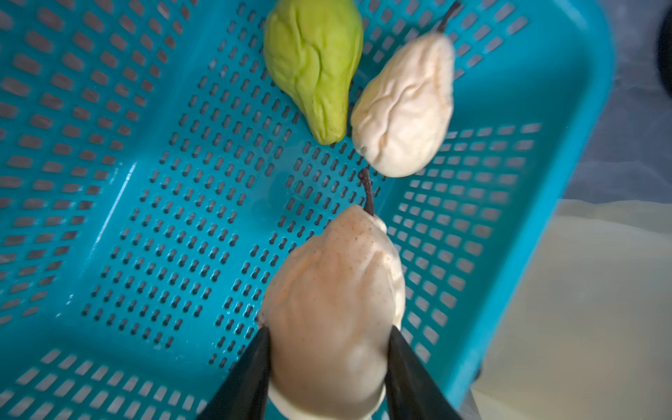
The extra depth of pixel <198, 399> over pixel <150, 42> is 4 cm.
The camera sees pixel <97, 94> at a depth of 13 cm.
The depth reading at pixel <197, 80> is 18 cm.
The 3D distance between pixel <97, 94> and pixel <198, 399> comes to 21 cm.
